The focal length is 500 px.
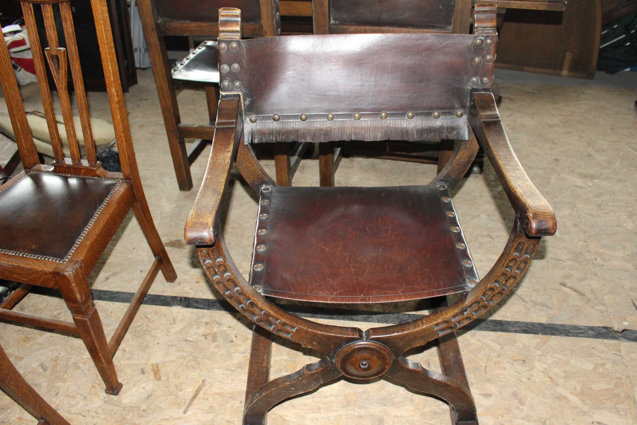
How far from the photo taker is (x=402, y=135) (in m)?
1.44

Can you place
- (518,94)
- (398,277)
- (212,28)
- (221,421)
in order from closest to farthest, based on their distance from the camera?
1. (398,277)
2. (221,421)
3. (212,28)
4. (518,94)

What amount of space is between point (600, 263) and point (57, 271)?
1.99 meters

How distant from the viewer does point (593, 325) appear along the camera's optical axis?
181 centimetres

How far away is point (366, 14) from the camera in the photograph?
74.5 inches

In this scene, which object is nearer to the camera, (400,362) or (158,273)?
(400,362)

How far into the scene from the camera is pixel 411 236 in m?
1.39

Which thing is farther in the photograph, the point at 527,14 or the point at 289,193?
the point at 527,14

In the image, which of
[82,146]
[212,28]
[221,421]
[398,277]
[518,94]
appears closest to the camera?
[398,277]

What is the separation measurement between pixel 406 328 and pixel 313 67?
0.74m

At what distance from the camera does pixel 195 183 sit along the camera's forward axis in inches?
103

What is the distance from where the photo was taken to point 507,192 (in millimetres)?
1157

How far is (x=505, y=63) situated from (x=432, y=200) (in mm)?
2804

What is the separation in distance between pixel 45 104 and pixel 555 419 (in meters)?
1.86

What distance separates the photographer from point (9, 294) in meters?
1.93

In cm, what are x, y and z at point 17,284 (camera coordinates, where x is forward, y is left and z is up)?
(201, 120, -29)

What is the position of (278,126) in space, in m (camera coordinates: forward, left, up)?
(1.44, 0.11, 0.25)

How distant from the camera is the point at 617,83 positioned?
11.6 ft

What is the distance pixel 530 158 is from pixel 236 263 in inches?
66.6

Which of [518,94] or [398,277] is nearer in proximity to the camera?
[398,277]

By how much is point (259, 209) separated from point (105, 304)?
0.85 meters

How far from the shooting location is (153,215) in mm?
2377

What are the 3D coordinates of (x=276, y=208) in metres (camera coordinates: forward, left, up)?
(1.50, 0.12, 0.01)
